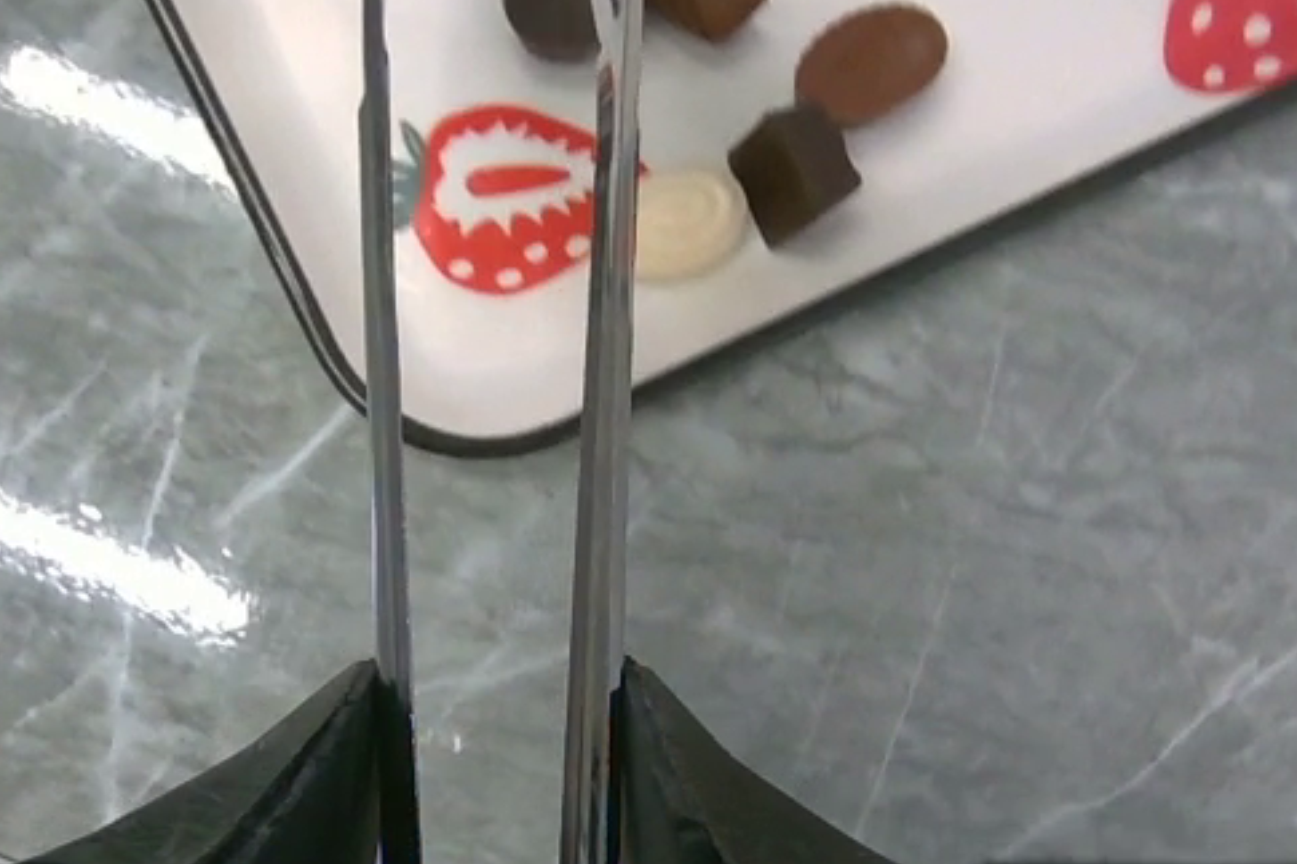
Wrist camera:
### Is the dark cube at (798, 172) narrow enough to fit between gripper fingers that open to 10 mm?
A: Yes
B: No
B

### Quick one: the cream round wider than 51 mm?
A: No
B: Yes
A

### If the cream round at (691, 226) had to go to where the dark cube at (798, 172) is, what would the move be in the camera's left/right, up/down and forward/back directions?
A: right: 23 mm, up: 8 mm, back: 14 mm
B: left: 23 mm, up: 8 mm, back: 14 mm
A

